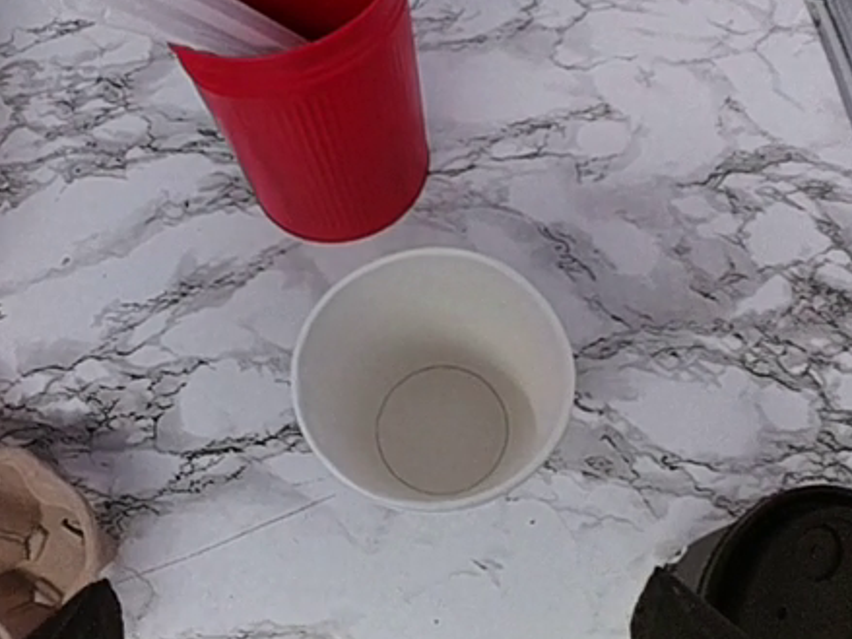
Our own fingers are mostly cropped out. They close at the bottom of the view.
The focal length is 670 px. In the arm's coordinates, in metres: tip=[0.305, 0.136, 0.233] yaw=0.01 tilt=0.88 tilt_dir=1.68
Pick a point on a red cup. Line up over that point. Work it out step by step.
Red cup: at (321, 117)
Going straight down, the gripper lands at: (430, 584)
Error right in the picture ≈ -0.033 m
Error up in the picture ≈ 0.183 m
Picture right, in the arm's axes = (cos(yaw), sin(yaw)) = (cos(0.01), sin(0.01)) = (1.000, 0.010)
Picture up, in the arm's axes = (-sin(yaw), cos(yaw)) = (-0.010, 1.000)
Move = error right × picture right + error up × picture up = -0.033 × (1.000, 0.010) + 0.183 × (-0.010, 1.000) = (-0.035, 0.183) m
Goal = tip + move = (0.305, 0.136) + (-0.035, 0.183) = (0.270, 0.319) m
Distance to move = √((-0.035)² + 0.183²) = 0.186 m
Lined up before the move (within 0.02 m)? 0.186 ≥ 0.02, so no
